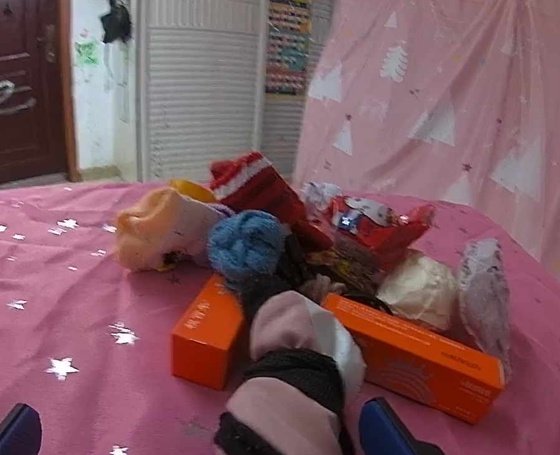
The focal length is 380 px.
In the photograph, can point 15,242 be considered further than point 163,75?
No

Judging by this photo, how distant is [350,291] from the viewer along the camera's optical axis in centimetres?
18.8

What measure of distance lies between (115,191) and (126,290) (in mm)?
156

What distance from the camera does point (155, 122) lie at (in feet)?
6.556

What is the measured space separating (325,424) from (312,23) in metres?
2.633

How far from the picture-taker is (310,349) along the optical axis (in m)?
0.122

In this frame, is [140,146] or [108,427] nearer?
[108,427]

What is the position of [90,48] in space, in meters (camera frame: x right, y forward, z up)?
(-1.135, 2.093, 1.234)

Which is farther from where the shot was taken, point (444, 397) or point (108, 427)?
point (444, 397)

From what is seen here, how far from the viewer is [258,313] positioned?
142 millimetres

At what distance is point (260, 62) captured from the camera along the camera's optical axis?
217.4 cm

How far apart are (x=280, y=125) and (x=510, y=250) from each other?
7.358 feet

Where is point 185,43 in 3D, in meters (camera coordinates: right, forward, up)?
(-0.455, 1.892, 1.030)

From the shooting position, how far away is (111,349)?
151mm

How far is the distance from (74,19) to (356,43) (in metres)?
1.721

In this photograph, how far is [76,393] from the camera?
0.405 feet

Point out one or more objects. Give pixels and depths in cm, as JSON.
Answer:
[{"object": "red snack wrapper", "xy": [378, 229], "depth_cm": 21.0}, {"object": "pink-and-black sock", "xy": [289, 434], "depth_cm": 8.4}, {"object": "white crumpled wad", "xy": [422, 287], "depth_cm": 19.0}]

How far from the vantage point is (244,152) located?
2388mm
